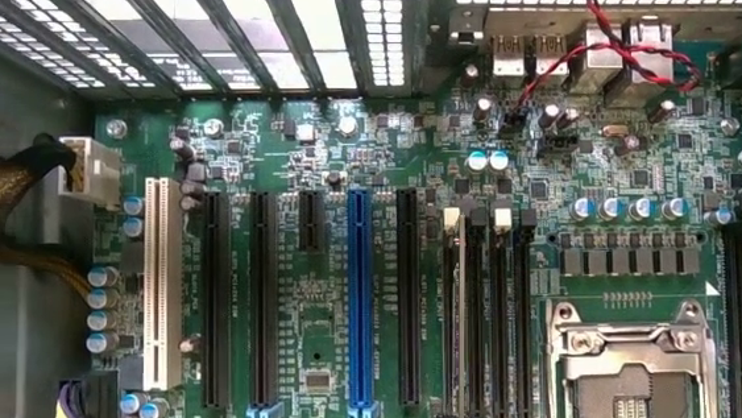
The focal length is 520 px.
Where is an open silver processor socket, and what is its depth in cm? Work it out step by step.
Pixel: (631, 405)
Opposite edges: (563, 410), (716, 405)
Apparent size = sqrt((716 - 563)^2 + (410 - 405)^2) = 153 px
Actual size ≈ 6.8 cm
Depth = focal length * actual size / apparent size = 520 * 6.8 / 153 = 23.1 cm
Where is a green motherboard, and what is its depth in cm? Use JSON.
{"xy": [316, 347], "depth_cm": 22.4}
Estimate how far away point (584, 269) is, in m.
0.23
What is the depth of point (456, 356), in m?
0.22
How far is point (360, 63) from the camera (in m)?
0.20
